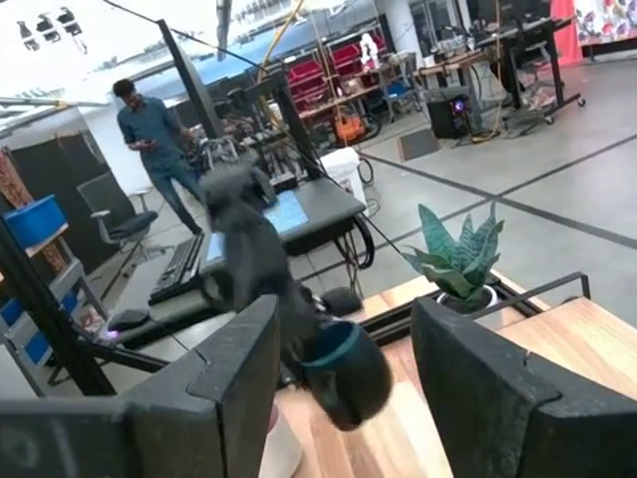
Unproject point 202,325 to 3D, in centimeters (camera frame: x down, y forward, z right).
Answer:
(24.0, 117.1, -32.0)

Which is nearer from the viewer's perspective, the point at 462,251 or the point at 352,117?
the point at 462,251

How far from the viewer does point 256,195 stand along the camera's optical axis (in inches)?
19.73

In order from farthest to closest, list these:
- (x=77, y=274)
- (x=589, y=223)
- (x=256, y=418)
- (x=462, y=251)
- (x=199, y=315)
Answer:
(x=77, y=274), (x=589, y=223), (x=199, y=315), (x=462, y=251), (x=256, y=418)

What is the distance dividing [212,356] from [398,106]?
6568 mm

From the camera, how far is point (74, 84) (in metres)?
4.74

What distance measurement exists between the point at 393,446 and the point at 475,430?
1.960 ft

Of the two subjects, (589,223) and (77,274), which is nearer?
(589,223)

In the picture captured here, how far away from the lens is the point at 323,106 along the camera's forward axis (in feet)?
18.97

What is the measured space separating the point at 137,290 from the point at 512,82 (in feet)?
18.11

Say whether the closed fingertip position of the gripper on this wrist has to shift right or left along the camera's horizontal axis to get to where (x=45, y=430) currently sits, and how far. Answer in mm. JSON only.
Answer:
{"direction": "left", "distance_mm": 30}

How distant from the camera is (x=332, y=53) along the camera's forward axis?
5.65 m

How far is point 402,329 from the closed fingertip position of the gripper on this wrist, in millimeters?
760

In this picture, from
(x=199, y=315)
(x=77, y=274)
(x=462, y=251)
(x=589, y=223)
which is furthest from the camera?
(x=77, y=274)

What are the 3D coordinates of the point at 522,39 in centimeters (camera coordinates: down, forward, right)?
(-240.4, 521.4, 245.0)

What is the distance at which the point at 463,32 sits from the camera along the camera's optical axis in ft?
17.75

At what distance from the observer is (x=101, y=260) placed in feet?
16.69

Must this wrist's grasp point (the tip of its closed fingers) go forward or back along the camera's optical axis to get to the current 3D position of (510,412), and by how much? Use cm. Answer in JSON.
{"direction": "back", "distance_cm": 4.6}

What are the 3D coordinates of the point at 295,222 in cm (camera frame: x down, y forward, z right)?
(-4.9, 127.6, -6.9)

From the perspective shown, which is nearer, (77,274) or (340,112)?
(77,274)

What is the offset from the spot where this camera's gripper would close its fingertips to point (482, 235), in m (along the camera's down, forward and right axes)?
(-0.024, 0.555, 0.244)

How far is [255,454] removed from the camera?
81 mm

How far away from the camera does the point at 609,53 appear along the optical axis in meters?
6.08

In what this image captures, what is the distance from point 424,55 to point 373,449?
5852 mm

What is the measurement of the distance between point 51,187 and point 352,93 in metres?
3.91

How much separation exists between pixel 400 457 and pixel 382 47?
5.89 meters

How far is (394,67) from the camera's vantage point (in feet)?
19.24
